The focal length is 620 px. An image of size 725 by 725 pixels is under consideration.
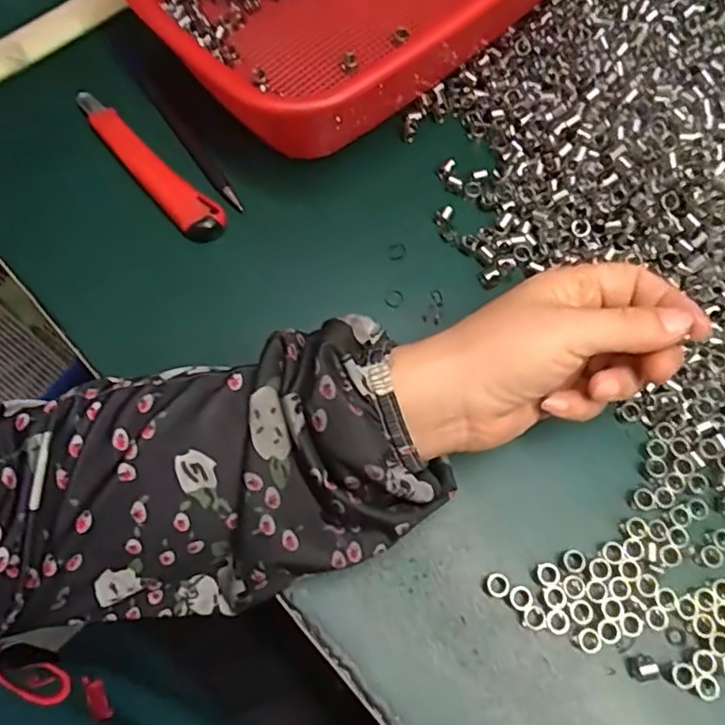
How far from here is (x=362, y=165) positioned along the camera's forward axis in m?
0.376

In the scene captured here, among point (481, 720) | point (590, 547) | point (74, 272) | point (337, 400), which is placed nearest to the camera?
point (337, 400)

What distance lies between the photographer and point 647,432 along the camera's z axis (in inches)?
12.71

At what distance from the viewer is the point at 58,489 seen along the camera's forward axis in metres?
0.261

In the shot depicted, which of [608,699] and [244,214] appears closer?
[608,699]

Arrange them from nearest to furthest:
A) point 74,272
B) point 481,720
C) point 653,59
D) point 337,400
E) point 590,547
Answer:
point 337,400, point 481,720, point 590,547, point 653,59, point 74,272

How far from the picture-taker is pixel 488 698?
28.3 cm

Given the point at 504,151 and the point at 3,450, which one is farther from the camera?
the point at 504,151

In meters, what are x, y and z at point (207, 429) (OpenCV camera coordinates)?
(-0.064, 0.028, 0.260)

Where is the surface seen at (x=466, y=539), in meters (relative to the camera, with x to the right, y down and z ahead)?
(0.051, 0.087, 0.308)

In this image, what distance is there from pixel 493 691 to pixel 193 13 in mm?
433

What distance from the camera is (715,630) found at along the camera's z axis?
28.8 cm

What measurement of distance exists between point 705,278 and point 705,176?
0.056 m

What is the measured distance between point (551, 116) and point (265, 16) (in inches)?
8.17

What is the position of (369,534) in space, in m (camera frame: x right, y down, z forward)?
(0.003, 0.074, 0.270)

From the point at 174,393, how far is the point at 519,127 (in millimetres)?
261

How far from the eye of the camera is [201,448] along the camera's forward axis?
10.14 inches

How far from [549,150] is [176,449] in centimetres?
27.1

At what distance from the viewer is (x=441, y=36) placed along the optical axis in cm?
32.1

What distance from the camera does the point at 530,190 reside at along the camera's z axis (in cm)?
36.2

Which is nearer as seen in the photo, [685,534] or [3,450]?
[3,450]

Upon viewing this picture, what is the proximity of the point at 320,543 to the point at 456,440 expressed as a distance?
0.072m

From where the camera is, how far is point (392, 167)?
1.235 feet
